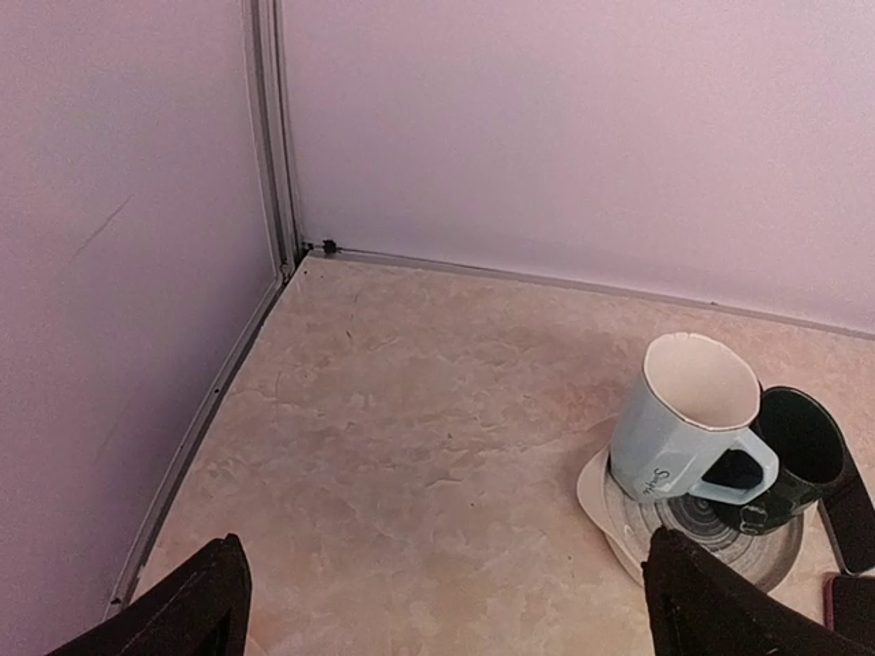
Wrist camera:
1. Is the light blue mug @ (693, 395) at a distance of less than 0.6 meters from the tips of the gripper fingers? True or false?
true
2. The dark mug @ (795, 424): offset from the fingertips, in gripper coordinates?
0.276 meters right, then 0.111 meters down, then 0.172 meters forward
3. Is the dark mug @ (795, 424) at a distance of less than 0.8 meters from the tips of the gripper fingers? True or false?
true
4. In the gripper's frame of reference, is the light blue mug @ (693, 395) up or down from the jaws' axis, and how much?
0.089 meters down
